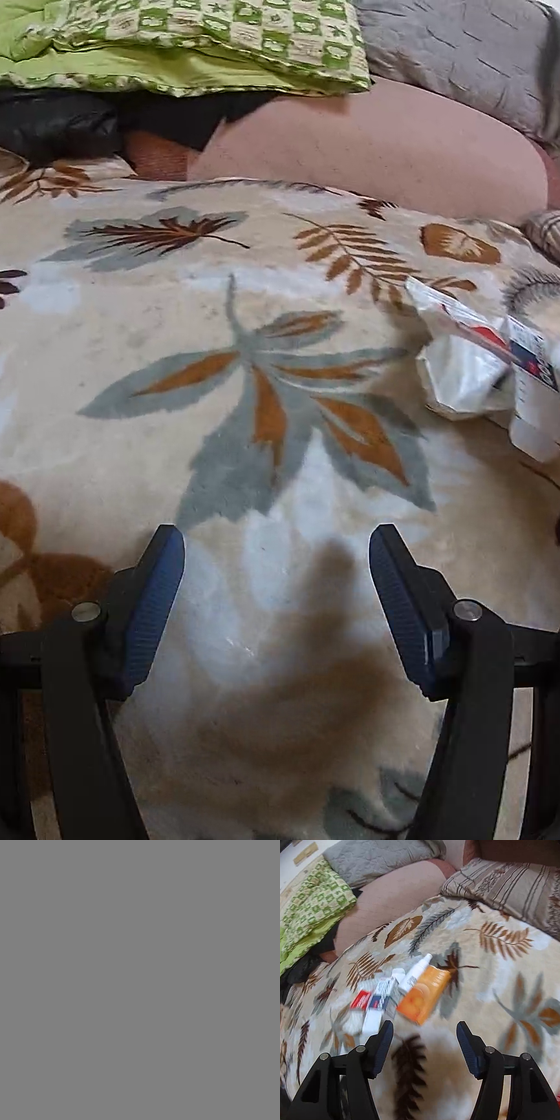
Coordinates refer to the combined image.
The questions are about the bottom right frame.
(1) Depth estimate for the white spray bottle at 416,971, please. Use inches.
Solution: 9.7 in.
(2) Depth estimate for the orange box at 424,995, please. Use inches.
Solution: 8.1 in.
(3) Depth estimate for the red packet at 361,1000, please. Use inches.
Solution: 9.1 in.
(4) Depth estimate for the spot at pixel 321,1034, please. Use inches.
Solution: 10.0 in.
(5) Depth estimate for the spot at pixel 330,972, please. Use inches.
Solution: 17.2 in.
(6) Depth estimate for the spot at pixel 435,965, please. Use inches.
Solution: 10.5 in.
